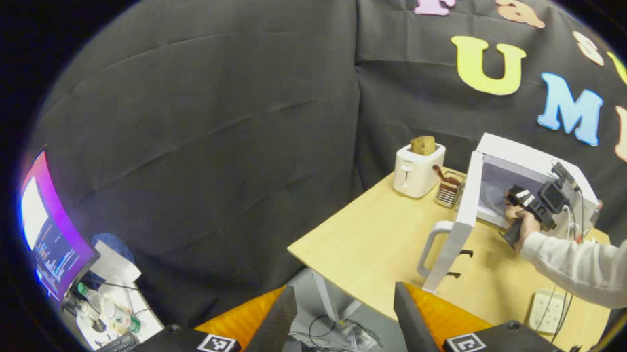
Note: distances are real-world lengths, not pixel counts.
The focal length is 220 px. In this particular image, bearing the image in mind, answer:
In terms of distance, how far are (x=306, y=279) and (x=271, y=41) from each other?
1.515 m

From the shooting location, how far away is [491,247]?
0.451 metres

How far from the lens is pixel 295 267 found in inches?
45.42

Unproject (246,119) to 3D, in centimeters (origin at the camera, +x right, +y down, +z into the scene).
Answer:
(-25.0, -24.0, 74.8)

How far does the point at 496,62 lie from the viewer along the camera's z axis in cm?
56.3

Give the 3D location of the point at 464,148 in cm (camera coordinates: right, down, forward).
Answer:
(73.5, -17.6, 87.7)

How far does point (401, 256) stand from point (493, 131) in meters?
0.823

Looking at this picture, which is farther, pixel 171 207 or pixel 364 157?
pixel 364 157

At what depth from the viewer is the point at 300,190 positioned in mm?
1031

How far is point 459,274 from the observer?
346 millimetres

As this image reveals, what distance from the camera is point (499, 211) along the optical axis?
51.3 cm

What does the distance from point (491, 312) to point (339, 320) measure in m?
0.984

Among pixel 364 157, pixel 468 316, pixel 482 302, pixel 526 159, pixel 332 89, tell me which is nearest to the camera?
pixel 468 316

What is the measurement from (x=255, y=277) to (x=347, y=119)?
1.050 meters

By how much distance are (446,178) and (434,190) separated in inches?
5.60

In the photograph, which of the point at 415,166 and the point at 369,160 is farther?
the point at 369,160

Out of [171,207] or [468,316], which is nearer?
[468,316]

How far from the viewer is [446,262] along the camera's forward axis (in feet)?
1.046

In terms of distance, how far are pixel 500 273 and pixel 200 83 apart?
1.103 metres

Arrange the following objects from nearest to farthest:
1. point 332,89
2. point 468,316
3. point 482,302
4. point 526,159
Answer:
point 468,316 → point 482,302 → point 526,159 → point 332,89

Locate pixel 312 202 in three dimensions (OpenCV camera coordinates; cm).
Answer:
(-0.7, 15.4, 110.6)

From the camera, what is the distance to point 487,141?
0.568m

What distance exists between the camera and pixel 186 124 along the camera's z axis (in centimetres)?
59.9
